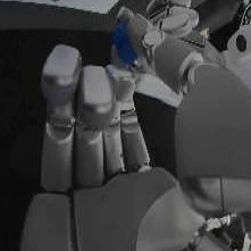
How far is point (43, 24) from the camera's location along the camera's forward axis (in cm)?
25.7

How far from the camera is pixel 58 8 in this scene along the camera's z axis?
0.773ft

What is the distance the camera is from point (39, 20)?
23.6 cm

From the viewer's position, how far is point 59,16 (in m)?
0.261

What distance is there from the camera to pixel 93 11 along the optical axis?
0.304 meters
